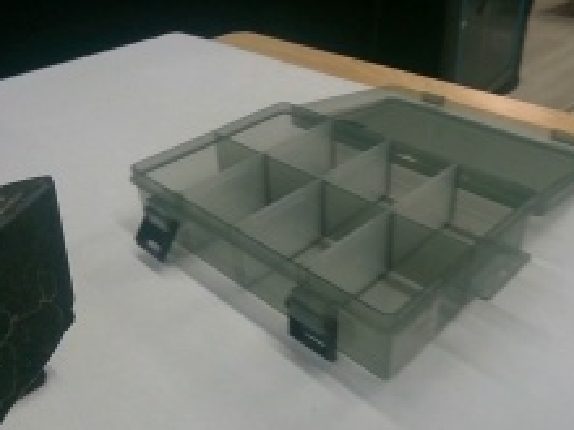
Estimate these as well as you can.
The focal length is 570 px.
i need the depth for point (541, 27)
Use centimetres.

about 298.6 centimetres

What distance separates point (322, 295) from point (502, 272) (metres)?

about 0.083 metres

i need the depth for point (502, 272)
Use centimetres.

about 25.5 centimetres

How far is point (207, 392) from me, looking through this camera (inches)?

about 9.9 inches

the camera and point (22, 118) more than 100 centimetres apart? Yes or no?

no

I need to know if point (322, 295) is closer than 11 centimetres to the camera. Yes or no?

no

